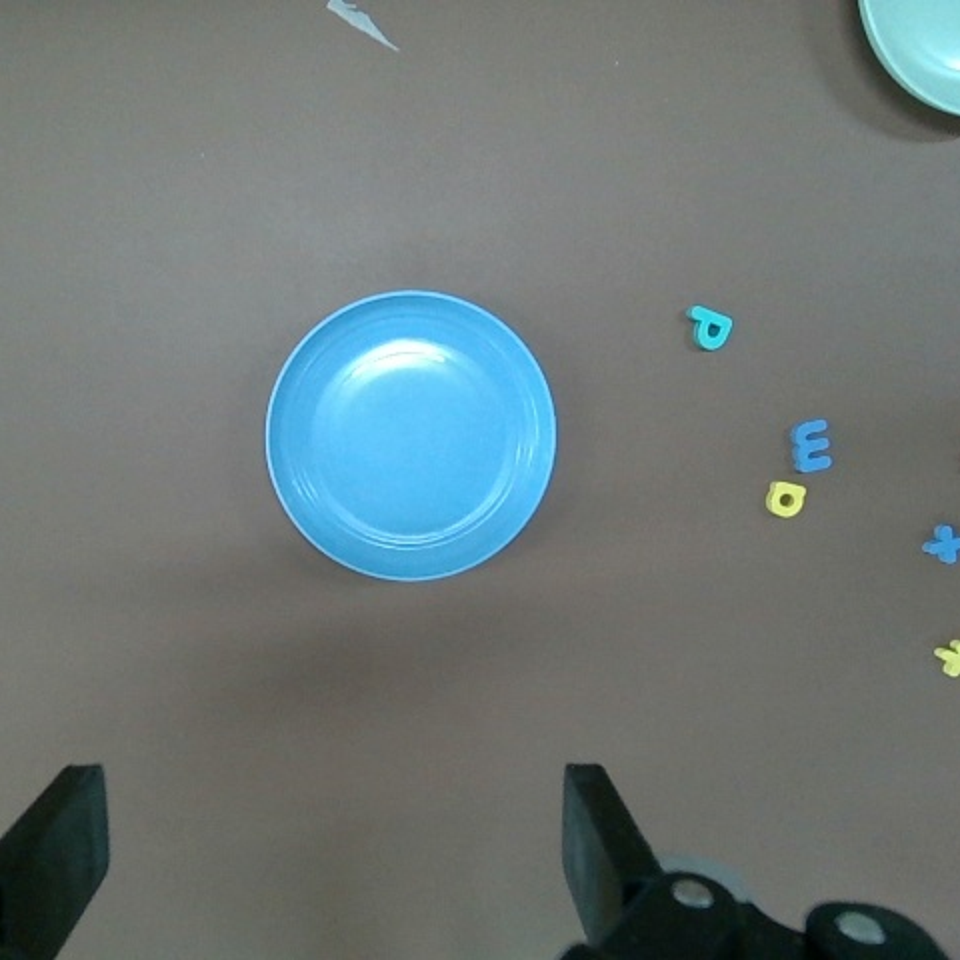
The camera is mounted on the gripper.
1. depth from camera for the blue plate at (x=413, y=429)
~545 millimetres.
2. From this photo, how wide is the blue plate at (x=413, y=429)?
~195 millimetres.
